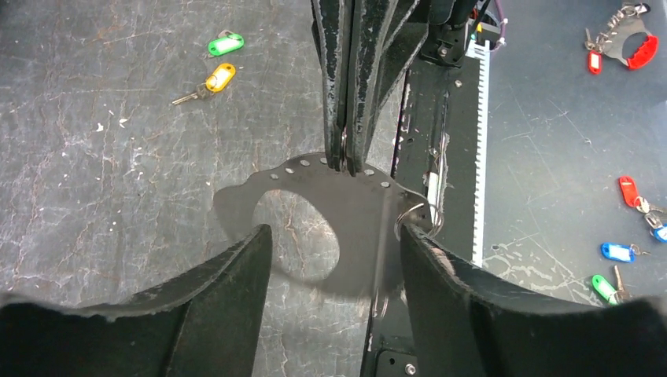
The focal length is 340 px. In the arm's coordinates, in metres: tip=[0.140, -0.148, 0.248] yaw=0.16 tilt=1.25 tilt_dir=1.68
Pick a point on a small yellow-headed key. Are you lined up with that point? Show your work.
Small yellow-headed key: pixel (223, 74)
Spot straight below the gripper: (304, 283)
Gap right in the picture ≈ -0.111 m
Gap up in the picture ≈ 0.260 m
Picture right, in the arm's axes = (cos(yaw), sin(yaw)) = (cos(0.16), sin(0.16)) = (0.987, 0.159)
Picture up, in the arm's axes = (-sin(yaw), cos(yaw)) = (-0.159, 0.987)
Move = gap right * picture right + gap up * picture up = -0.111 * (0.987, 0.159) + 0.260 * (-0.159, 0.987) = (-0.151, 0.239) m
Target = tip + move = (0.140, -0.148) + (-0.151, 0.239) = (-0.011, 0.091) m
Distance to move = sqrt((-0.151)^2 + 0.239^2) = 0.283 m
Lined up (within 0.02 m)? 0.283 >= 0.02, so no
